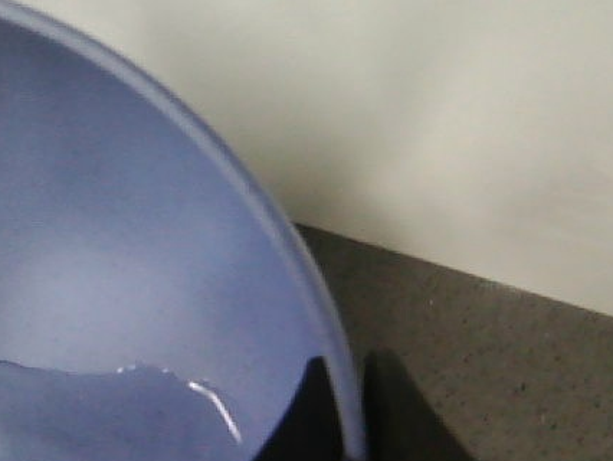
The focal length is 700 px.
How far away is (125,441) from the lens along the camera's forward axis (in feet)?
0.58

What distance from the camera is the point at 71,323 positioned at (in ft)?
0.60

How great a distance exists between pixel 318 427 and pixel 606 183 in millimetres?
289

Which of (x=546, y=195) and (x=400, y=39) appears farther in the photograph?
(x=546, y=195)

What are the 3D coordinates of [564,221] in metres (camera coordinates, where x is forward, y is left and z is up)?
(0.363, -0.136, 0.005)

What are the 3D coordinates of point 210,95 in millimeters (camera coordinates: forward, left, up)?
(391, 52, 74)

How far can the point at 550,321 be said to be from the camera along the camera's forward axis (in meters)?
0.38

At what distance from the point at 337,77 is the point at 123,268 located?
0.654ft

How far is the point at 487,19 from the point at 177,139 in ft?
0.62

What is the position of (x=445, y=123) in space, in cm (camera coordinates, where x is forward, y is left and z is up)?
(34.3, -6.9, 5.3)

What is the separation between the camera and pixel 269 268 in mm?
162

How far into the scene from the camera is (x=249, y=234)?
16.2 cm

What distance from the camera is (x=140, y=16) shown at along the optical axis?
0.36 m

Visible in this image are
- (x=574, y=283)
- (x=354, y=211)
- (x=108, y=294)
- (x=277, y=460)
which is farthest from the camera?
(x=354, y=211)

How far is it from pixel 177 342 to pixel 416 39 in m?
0.20

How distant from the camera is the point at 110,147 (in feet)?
0.53

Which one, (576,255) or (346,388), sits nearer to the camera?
(346,388)

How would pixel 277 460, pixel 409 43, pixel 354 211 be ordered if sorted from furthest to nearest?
pixel 354 211 → pixel 409 43 → pixel 277 460

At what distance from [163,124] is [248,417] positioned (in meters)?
0.07

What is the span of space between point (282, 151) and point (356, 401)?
12.31 inches

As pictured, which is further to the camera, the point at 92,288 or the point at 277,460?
the point at 92,288

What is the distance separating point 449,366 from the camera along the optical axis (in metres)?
0.37

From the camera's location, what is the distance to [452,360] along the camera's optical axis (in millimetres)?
373
